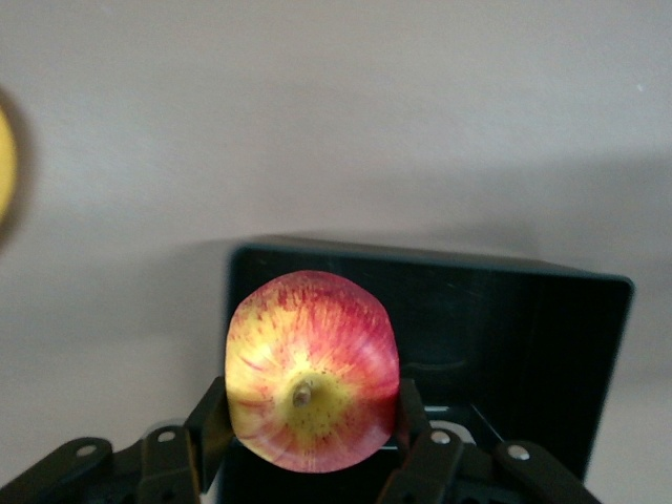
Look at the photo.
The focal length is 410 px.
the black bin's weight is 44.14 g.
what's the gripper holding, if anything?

a red and yellow apple

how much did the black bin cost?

i can't tell the bin's price from a photo.

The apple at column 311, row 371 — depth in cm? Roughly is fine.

approximately 14 cm

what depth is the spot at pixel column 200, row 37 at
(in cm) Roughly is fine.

approximately 34 cm

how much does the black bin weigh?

44.14 g

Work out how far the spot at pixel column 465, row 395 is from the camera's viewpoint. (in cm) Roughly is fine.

approximately 44 cm

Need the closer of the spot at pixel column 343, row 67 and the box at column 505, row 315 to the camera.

the spot at pixel column 343, row 67

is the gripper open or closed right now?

it's partly open, with its fingers closed around something.

